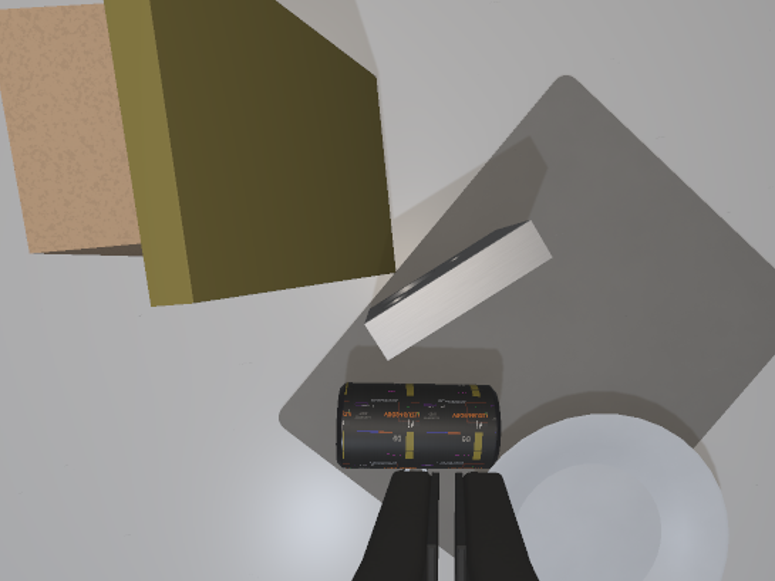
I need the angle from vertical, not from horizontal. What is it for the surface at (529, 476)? 70°.
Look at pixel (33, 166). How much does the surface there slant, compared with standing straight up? 90°.
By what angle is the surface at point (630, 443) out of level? 25°.
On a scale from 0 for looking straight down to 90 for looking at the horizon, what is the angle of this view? 3°.
